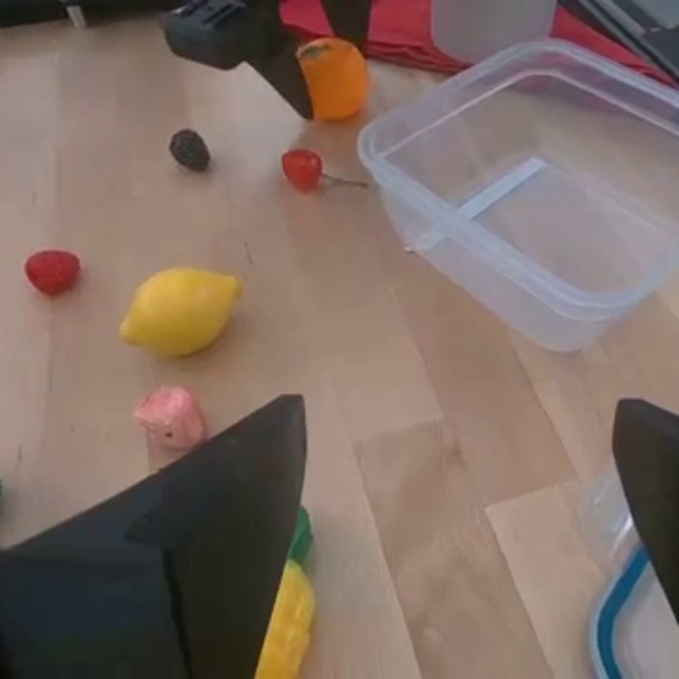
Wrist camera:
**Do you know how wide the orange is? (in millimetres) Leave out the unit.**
44

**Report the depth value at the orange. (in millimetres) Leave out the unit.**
422

